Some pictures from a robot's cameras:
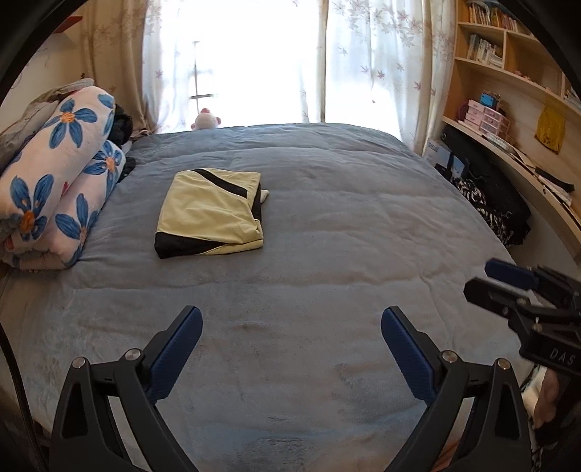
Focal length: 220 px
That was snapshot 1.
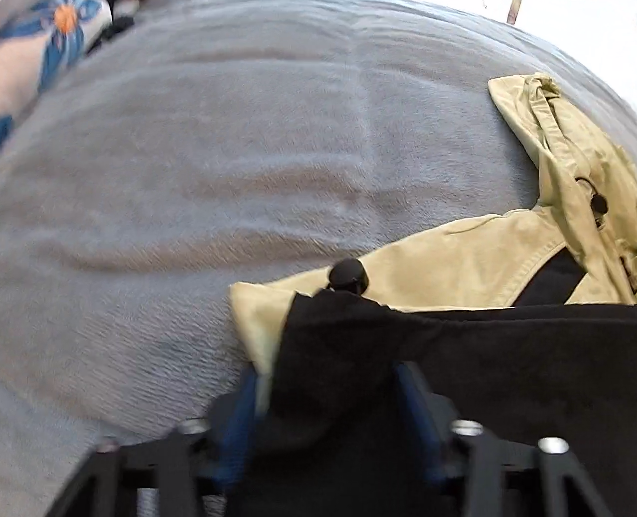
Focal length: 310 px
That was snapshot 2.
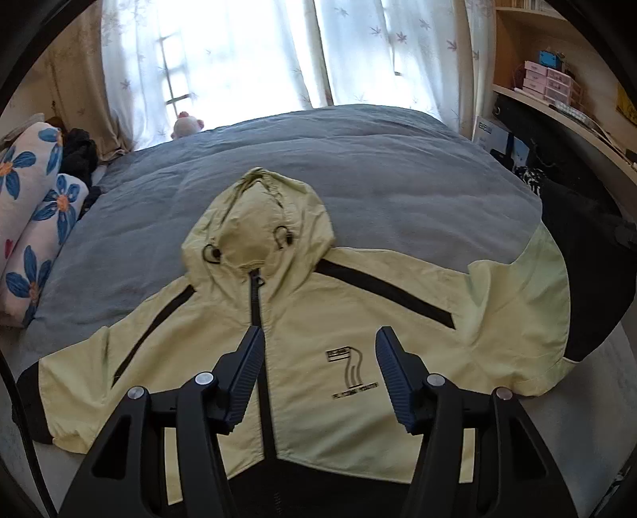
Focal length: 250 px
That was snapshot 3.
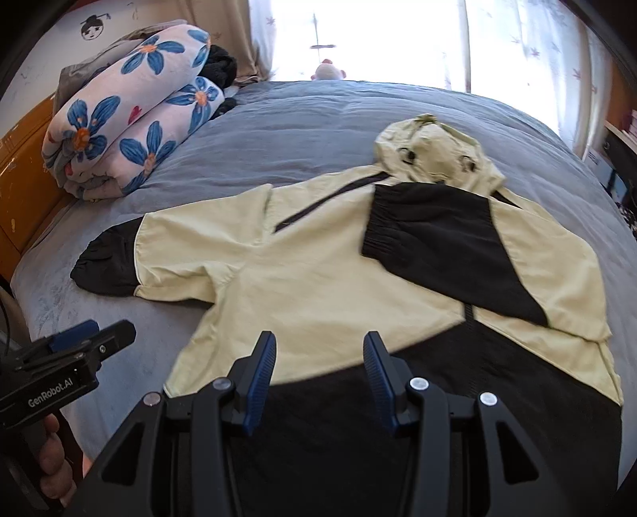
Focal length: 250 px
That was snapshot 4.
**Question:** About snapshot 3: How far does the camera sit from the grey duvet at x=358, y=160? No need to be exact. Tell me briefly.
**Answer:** About 22 in from the camera.

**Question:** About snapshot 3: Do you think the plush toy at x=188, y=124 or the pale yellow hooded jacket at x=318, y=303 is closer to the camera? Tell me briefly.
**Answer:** Looks like the pale yellow hooded jacket.

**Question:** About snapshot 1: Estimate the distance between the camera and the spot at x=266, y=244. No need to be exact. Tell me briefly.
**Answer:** Roughly 21 in.

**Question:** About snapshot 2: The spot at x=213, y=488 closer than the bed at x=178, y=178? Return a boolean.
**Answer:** True

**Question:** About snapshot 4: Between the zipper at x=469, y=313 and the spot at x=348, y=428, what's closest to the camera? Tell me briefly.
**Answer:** Should be the spot at x=348, y=428.

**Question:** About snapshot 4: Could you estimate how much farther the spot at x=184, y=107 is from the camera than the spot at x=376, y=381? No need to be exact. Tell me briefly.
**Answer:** 18 in farther.

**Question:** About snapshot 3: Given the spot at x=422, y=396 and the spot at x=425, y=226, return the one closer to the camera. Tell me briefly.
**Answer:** The spot at x=422, y=396, it seems.

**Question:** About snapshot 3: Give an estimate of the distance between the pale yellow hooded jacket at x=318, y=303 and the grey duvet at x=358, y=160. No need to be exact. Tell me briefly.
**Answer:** Looks like 16 in.

